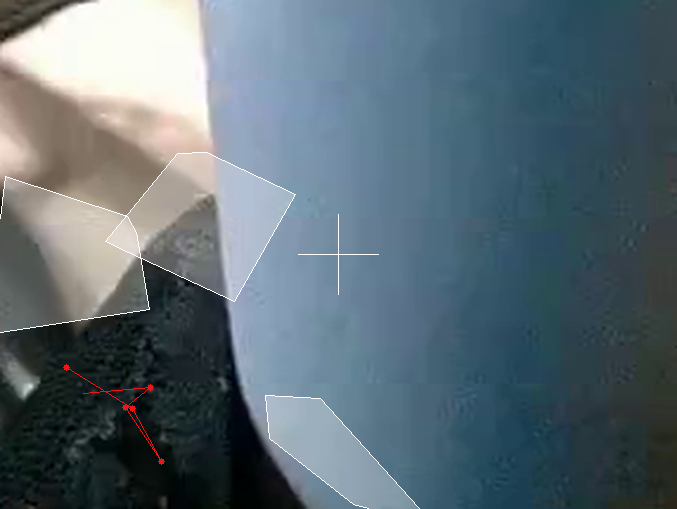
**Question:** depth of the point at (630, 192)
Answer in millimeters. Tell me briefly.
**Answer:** I'd estimate 56 mm.

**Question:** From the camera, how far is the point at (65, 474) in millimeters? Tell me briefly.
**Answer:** The camera is 65 mm from the point at (65, 474).

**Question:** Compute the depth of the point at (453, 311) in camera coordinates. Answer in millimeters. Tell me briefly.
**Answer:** Close to 61 mm.

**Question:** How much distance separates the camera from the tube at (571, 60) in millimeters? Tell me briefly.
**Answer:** I'd estimate 51 mm.

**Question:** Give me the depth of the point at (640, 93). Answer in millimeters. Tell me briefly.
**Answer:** Depth: 52 mm.

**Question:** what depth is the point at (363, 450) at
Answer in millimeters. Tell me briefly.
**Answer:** Around 70 mm.

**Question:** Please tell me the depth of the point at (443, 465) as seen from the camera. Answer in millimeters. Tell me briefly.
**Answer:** Roughly 69 mm.

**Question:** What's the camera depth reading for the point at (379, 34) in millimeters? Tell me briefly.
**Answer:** About 53 mm from the camera.

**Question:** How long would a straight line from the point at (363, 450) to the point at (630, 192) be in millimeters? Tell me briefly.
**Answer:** I'd say 28 mm.

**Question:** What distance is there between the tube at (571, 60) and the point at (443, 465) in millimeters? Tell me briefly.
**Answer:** That's roughly 32 mm.

